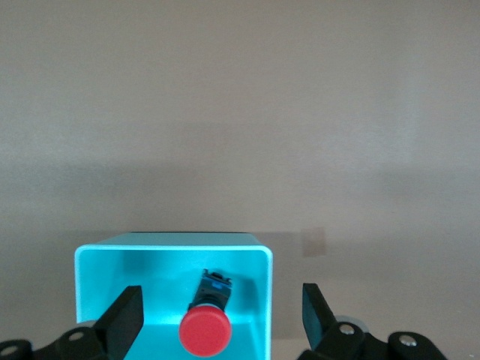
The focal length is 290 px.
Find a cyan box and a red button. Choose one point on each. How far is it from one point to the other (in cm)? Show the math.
Cyan box: at (166, 262), depth ≈ 28.1 cm
Red button: at (205, 326), depth ≈ 20.7 cm
Gap in the image plane ≈ 5.4 cm
Depth gap = 28.1 - 20.7 = 7.4 cm
Straight-line distance = √(gap in the image plane² + depth gap²) = √(5.4² + 7.4²) = 9.2 cm
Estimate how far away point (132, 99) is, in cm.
26.9
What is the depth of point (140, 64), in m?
0.27
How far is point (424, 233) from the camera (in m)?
0.29
